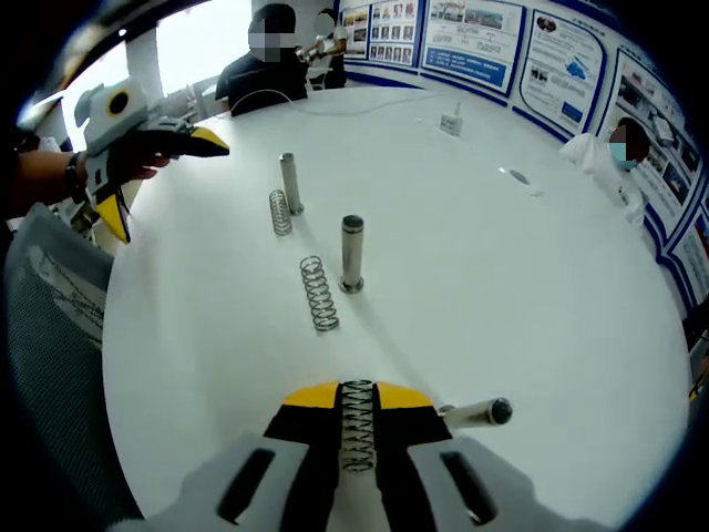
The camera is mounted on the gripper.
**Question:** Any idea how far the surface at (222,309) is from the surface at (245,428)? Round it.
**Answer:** 8 cm

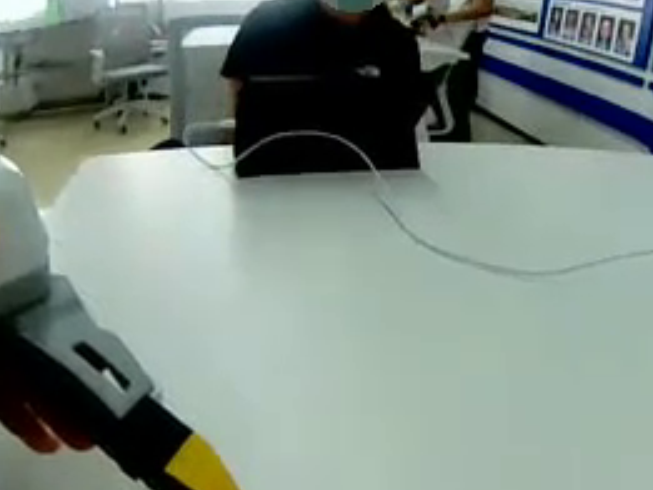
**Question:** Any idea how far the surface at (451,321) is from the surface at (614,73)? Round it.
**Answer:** 302 cm

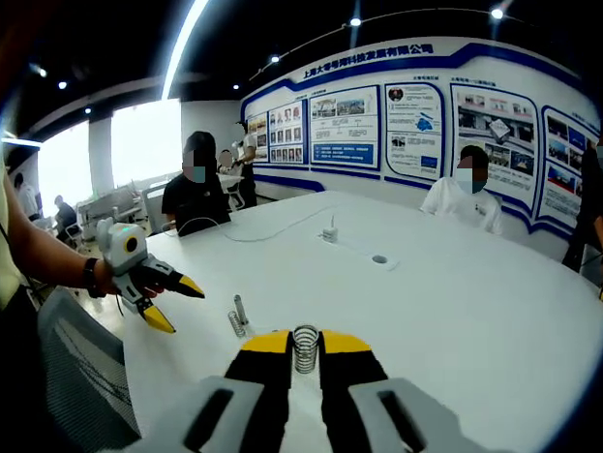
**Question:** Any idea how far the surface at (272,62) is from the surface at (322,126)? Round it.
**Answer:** 176 cm

